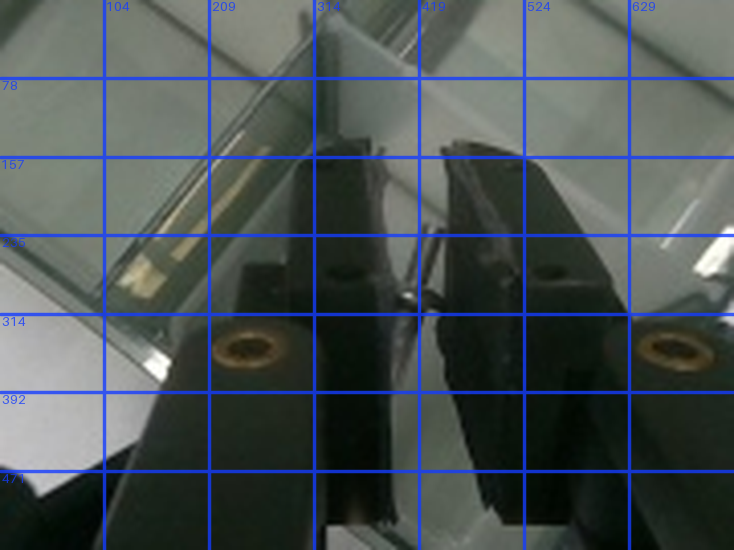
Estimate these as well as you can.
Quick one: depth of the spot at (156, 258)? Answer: 4.6 inches.
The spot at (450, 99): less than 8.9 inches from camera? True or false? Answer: True
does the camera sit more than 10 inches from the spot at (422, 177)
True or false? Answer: False
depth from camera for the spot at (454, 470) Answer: Maybe 5.7 inches.
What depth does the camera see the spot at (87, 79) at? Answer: It's roughly 6.2 inches from the lens.
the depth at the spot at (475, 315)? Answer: Estimated at 3.7 inches.
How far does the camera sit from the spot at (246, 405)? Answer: The camera is 2.7 inches from the spot at (246, 405).
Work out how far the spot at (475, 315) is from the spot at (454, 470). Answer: approx 2.3 inches
